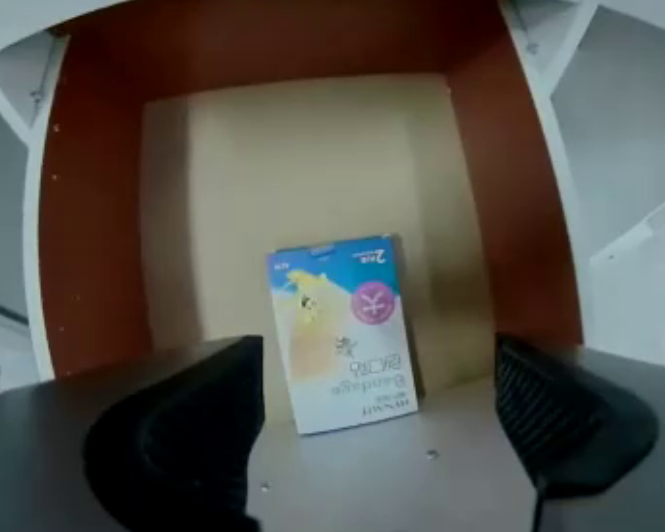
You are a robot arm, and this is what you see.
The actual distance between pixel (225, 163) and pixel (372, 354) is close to 0.204 m.
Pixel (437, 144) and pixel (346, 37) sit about 0.125 m from each other.
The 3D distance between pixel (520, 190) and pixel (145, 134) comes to 0.331 m.
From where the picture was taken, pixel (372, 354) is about 0.226 m away.
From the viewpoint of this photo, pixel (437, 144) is 0.240 m away.
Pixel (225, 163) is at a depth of 0.250 m.
